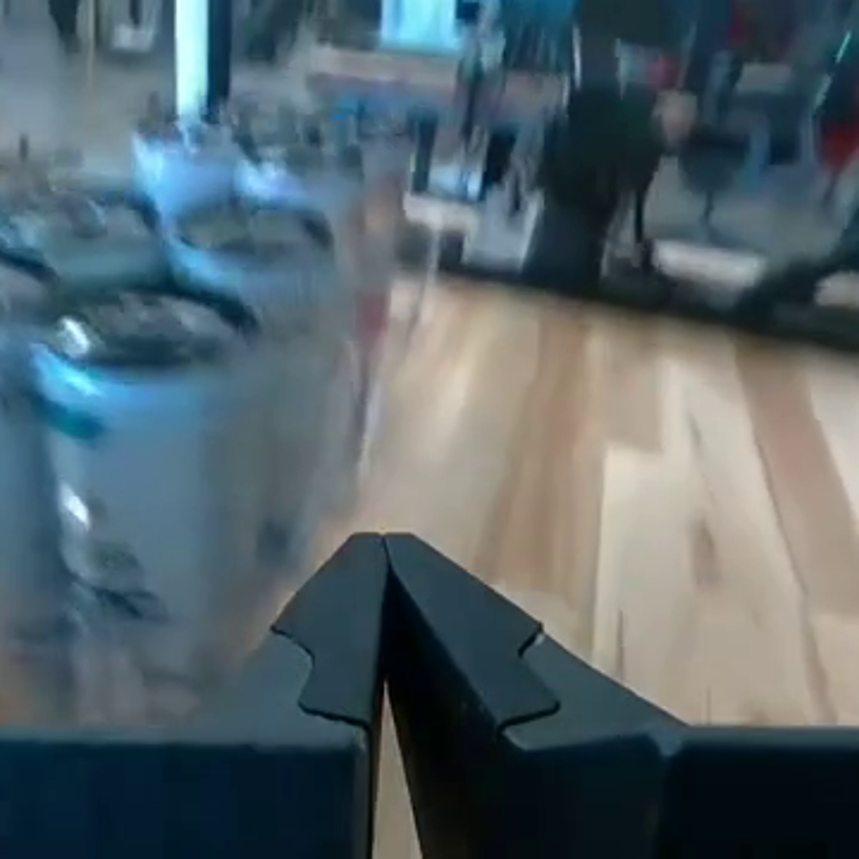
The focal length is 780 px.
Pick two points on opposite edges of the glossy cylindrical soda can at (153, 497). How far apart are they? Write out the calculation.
Real size ≈ 5.5 cm
Endpoints: (59, 510), (258, 483)
Size in the image = √((258 − 59)² + (510 − 483)²) = 201 px
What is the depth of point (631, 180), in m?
0.58
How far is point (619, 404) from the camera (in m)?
0.49
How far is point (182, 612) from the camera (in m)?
0.23
